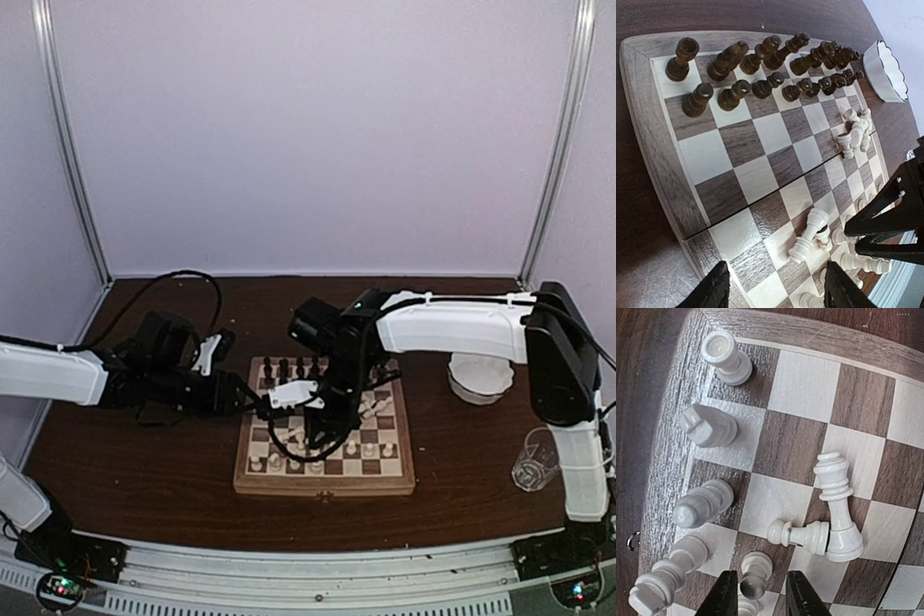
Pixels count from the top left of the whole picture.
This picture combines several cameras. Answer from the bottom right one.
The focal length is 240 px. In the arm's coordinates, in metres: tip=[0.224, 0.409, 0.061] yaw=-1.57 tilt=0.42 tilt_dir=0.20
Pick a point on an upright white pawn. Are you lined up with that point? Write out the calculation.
Upright white pawn: pixel (756, 573)
Spot straight below the gripper: (761, 583)
Offset right in the picture ~ -0.003 m
Offset up in the picture ~ 0.001 m
Picture right, in the arm's axes = (cos(yaw), sin(yaw)) = (cos(-1.57), sin(-1.57)) = (0.001, -1.000)
Picture up, in the arm's axes = (-sin(yaw), cos(yaw)) = (1.000, 0.001)
Move = offset right * picture right + offset up * picture up = -0.003 * (0.001, -1.000) + 0.001 * (1.000, 0.001) = (0.001, 0.003) m
New position = tip + move = (0.224, 0.409) + (0.001, 0.003) = (0.225, 0.412) m
Distance to move = sqrt(0.001**2 + 0.003**2) = 0.003 m
Lined up (within 0.02 m)? 0.003 < 0.02, so yes
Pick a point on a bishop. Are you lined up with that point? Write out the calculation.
Bishop: pixel (702, 503)
Spot straight below the gripper: (761, 583)
Offset right in the picture ~ -0.020 m
Offset up in the picture ~ 0.037 m
Picture right, in the arm's axes = (cos(yaw), sin(yaw)) = (cos(-1.57), sin(-1.57)) = (0.001, -1.000)
Picture up, in the arm's axes = (-sin(yaw), cos(yaw)) = (1.000, 0.001)
Move = offset right * picture right + offset up * picture up = -0.020 * (0.001, -1.000) + 0.037 * (1.000, 0.001) = (0.037, 0.020) m
New position = tip + move = (0.224, 0.409) + (0.037, 0.020) = (0.261, 0.429) m
Distance to move = sqrt(0.037**2 + 0.020**2) = 0.042 m
Lined up (within 0.02 m)? 0.042 >= 0.02, so no
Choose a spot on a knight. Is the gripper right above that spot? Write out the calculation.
Knight: pixel (710, 424)
Spot straight below the gripper: (761, 583)
Offset right in the picture ~ -0.016 m
Offset up in the picture ~ 0.064 m
Picture right, in the arm's axes = (cos(yaw), sin(yaw)) = (cos(-1.57), sin(-1.57)) = (0.001, -1.000)
Picture up, in the arm's axes = (-sin(yaw), cos(yaw)) = (1.000, 0.001)
Move = offset right * picture right + offset up * picture up = -0.016 * (0.001, -1.000) + 0.064 * (1.000, 0.001) = (0.064, 0.016) m
New position = tip + move = (0.224, 0.409) + (0.064, 0.016) = (0.288, 0.425) m
Distance to move = sqrt(0.064**2 + 0.016**2) = 0.066 m
Lined up (within 0.02 m)? 0.066 >= 0.02, so no
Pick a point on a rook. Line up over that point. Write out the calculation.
Rook: pixel (726, 358)
Spot straight below the gripper: (761, 583)
Offset right in the picture ~ -0.011 m
Offset up in the picture ~ 0.089 m
Picture right, in the arm's axes = (cos(yaw), sin(yaw)) = (cos(-1.57), sin(-1.57)) = (0.001, -1.000)
Picture up, in the arm's axes = (-sin(yaw), cos(yaw)) = (1.000, 0.001)
Move = offset right * picture right + offset up * picture up = -0.011 * (0.001, -1.000) + 0.089 * (1.000, 0.001) = (0.089, 0.011) m
New position = tip + move = (0.224, 0.409) + (0.089, 0.011) = (0.313, 0.420) m
Distance to move = sqrt(0.089**2 + 0.011**2) = 0.090 m
Lined up before the move (within 0.02 m)? 0.090 >= 0.02, so no
